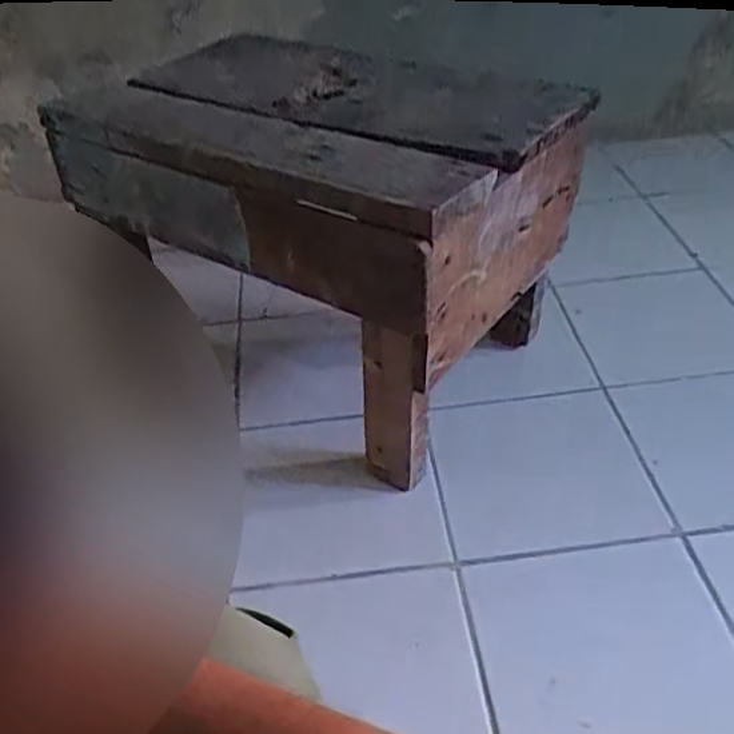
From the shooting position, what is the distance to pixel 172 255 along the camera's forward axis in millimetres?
1048

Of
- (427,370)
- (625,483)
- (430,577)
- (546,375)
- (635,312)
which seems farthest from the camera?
(635,312)

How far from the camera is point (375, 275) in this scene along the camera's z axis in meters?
0.61

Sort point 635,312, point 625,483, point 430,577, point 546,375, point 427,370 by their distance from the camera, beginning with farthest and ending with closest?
point 635,312
point 546,375
point 625,483
point 430,577
point 427,370

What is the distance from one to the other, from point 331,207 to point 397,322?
11.0cm

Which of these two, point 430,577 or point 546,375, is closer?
point 430,577

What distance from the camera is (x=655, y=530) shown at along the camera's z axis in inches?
29.27

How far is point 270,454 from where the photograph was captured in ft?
2.85

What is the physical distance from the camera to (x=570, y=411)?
0.88 metres

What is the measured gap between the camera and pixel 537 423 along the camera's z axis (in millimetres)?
873

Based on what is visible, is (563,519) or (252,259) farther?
(563,519)

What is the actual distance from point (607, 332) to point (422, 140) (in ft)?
1.85

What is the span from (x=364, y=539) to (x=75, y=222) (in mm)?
774

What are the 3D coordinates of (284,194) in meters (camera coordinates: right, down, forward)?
(-0.071, -0.150, 0.651)

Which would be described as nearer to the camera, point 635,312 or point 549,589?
point 549,589

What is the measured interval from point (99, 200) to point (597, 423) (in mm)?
603

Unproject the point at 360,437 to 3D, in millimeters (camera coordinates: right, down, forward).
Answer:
(-7, 77, 823)

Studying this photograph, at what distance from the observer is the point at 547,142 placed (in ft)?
2.32

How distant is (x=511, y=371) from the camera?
36.95 inches

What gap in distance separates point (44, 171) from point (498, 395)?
0.80 m

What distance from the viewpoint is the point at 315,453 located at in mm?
835

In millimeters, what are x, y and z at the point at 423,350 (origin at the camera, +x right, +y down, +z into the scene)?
(48, -14, 629)

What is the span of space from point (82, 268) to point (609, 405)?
0.89 meters
